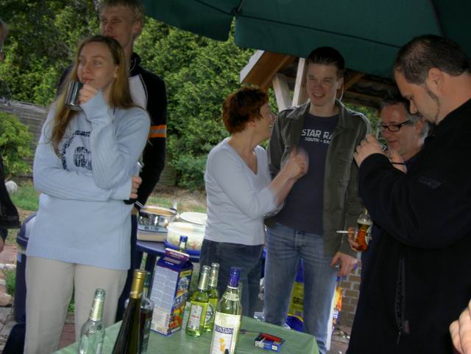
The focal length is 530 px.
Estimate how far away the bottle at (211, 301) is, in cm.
184.1
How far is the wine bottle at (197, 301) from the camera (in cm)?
178.6
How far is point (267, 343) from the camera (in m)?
1.779
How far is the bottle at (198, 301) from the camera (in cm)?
178.6
